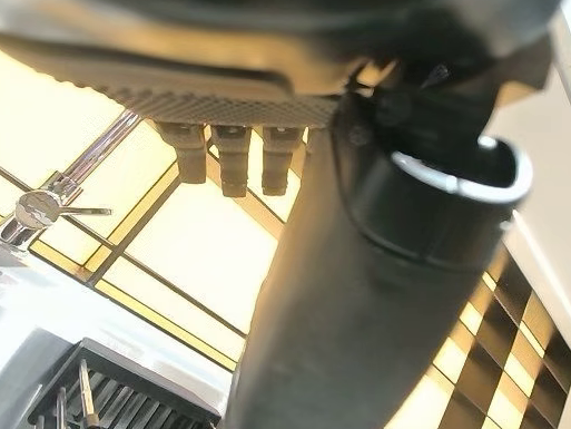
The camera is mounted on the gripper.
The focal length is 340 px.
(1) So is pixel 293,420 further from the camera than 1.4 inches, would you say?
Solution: Yes.
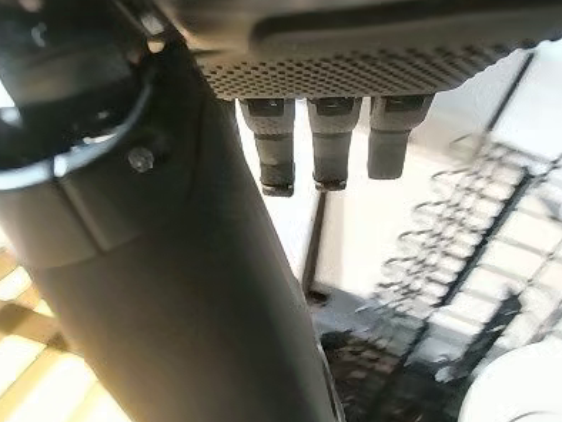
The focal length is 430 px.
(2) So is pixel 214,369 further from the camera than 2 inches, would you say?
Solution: Yes.
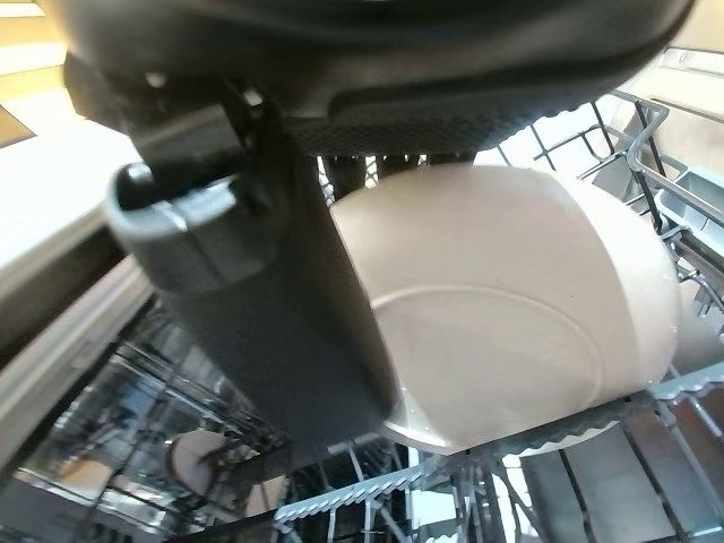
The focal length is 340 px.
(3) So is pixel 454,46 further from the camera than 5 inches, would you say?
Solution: No.
